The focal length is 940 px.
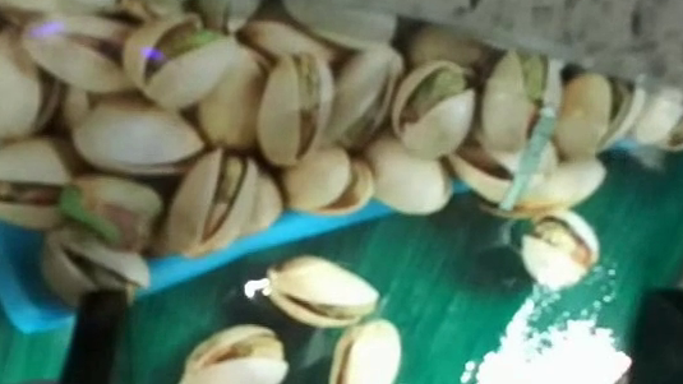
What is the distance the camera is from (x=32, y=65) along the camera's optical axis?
140 mm

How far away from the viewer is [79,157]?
144 millimetres

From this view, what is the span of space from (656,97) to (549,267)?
32 millimetres

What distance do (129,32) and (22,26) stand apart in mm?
16

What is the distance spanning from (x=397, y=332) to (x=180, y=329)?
0.037 metres

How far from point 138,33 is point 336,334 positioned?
0.196ft

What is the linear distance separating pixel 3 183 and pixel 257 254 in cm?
4.2

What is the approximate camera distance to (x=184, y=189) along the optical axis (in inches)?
5.80

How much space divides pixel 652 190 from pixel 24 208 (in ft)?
0.334

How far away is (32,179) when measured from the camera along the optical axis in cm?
14.3

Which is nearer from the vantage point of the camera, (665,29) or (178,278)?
(178,278)

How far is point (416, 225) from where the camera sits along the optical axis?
0.156 metres

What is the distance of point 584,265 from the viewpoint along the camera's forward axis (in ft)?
0.535

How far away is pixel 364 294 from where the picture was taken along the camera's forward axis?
0.158 metres

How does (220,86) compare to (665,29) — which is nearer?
(220,86)

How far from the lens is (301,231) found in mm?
153

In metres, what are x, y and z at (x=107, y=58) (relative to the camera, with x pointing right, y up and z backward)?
(-0.036, 0.021, -0.142)

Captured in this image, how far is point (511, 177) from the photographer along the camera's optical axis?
156 mm

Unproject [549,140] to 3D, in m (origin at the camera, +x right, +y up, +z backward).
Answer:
(0.032, 0.008, -0.155)

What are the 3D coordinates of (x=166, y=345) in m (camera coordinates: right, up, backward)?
(-0.029, -0.026, -0.153)
